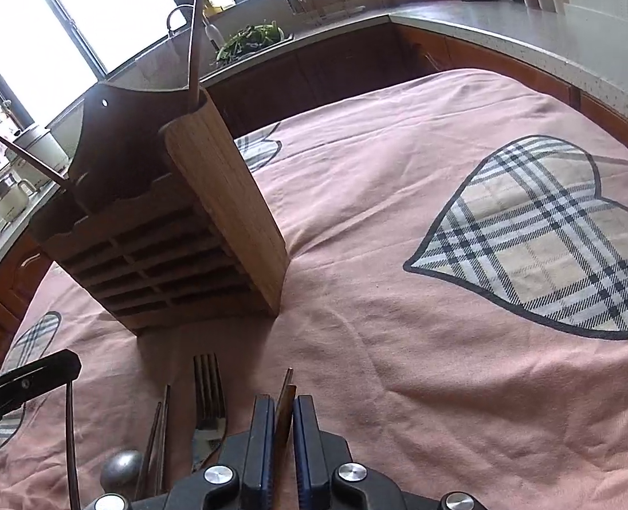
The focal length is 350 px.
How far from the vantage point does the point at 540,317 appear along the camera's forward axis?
15.7cm

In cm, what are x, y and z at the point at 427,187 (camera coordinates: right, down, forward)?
(9.2, -5.7, 27.5)

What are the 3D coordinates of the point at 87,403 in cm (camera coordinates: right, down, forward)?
(-18.6, 11.6, 22.7)

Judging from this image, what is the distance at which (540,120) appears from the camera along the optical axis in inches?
11.20

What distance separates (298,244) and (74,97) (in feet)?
7.586

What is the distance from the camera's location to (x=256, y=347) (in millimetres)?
215

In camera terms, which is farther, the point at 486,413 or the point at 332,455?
the point at 486,413

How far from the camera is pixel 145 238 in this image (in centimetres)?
19.4

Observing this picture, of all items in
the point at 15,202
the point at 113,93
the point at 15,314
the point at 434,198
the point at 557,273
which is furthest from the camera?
the point at 15,202

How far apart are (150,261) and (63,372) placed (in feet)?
0.291

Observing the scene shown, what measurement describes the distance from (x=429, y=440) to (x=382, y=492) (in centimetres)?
8.7

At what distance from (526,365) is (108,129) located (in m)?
0.291

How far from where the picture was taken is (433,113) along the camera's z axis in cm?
37.3

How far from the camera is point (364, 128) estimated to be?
399 mm

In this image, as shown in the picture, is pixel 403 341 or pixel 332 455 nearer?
pixel 332 455

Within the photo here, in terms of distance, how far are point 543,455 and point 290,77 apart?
128.0cm

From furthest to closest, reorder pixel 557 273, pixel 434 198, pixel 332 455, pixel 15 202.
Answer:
pixel 15 202
pixel 434 198
pixel 557 273
pixel 332 455

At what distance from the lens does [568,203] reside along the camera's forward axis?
200 mm

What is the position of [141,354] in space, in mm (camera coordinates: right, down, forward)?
(-137, 77, 249)

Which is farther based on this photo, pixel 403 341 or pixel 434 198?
pixel 434 198

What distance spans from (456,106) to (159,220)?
351 mm

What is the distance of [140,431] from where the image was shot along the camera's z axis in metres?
0.193

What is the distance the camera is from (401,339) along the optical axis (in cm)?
18.4
